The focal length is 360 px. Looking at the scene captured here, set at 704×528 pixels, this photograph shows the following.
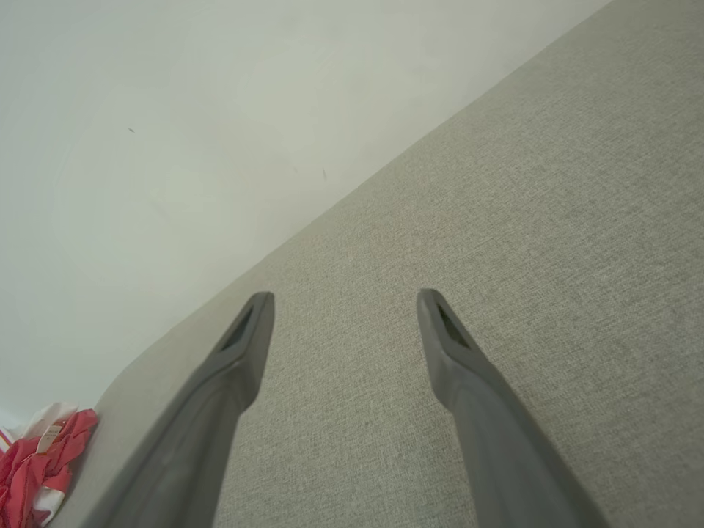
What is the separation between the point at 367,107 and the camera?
55.8 centimetres

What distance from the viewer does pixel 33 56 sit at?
51.0cm

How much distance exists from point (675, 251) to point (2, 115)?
2.692 feet

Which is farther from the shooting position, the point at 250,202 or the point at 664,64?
the point at 250,202

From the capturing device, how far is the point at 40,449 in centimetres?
40.2

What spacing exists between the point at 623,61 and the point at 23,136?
0.78m

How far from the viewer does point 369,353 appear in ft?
0.73

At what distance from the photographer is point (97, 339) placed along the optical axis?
0.80m

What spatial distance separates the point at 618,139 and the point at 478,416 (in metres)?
0.22

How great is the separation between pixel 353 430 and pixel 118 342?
81.2 centimetres

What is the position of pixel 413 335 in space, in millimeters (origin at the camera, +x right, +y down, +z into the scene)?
(36, 42, 210)

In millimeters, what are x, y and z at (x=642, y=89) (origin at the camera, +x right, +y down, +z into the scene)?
(186, -113, 228)

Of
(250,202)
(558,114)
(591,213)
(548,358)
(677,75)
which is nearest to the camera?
(548,358)

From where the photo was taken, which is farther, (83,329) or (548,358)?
(83,329)

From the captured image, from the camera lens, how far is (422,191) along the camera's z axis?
0.32m

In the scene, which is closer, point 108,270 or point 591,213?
point 591,213

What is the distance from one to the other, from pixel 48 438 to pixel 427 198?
1.712ft

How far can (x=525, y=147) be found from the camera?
0.858 ft

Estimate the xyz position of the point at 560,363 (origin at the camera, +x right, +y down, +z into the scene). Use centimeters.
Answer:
(9.1, 4.3, 15.1)

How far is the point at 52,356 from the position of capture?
0.83m

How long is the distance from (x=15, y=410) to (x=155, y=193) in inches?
33.27

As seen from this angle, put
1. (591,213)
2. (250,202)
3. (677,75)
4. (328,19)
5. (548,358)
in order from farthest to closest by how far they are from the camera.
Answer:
1. (250,202)
2. (328,19)
3. (677,75)
4. (591,213)
5. (548,358)

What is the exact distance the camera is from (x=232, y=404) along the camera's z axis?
0.255ft
